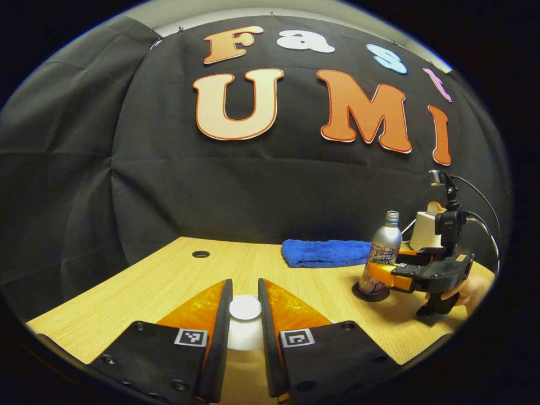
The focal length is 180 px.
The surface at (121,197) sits 518 millimeters from the camera.
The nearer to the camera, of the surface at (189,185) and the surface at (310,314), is the surface at (310,314).
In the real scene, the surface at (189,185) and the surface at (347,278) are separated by 593 millimeters, point to point.
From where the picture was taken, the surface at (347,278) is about 397 millimeters away.
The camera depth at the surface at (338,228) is 594 millimeters.
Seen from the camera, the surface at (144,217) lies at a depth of 569 millimeters.
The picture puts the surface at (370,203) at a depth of 574 millimeters.
